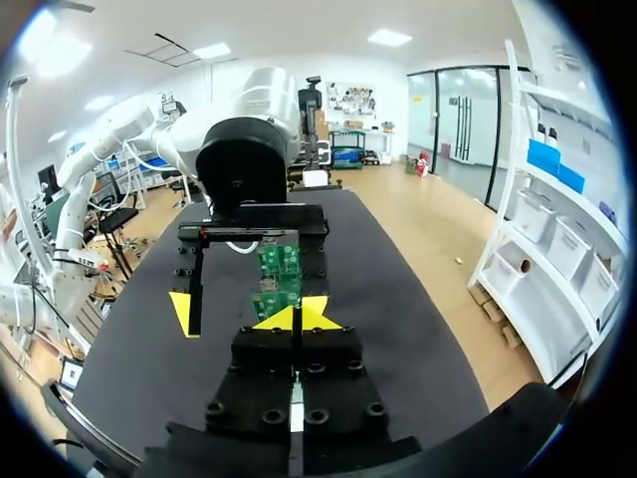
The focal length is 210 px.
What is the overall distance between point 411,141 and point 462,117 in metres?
1.538

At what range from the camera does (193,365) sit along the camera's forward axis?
0.236 m

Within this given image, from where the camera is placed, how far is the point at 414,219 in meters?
2.063

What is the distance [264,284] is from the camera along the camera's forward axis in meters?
0.187

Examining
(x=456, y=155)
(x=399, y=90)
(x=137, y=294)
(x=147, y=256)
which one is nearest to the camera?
(x=137, y=294)

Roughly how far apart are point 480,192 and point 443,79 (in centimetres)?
220.9

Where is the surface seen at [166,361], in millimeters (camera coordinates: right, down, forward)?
(-220, 207, 231)

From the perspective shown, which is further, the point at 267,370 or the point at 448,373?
the point at 448,373

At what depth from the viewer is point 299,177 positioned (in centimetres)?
264.4

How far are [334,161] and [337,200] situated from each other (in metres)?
3.058

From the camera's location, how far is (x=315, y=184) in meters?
2.400

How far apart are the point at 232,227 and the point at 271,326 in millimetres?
114

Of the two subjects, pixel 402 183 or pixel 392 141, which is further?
pixel 392 141

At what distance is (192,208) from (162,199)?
324.4cm

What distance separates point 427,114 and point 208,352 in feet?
15.478

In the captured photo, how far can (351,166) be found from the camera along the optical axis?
3634mm

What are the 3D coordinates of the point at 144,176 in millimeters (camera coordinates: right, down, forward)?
(-3575, -1230, 3564)

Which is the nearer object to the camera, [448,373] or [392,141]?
[448,373]

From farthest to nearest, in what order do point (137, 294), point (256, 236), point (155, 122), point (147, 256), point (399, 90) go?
point (399, 90) > point (147, 256) > point (155, 122) > point (137, 294) > point (256, 236)

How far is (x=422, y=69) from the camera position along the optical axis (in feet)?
9.098

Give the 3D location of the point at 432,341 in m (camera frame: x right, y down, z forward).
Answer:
(0.200, 0.172, 0.254)

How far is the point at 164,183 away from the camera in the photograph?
3761mm

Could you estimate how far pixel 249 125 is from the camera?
0.125 meters
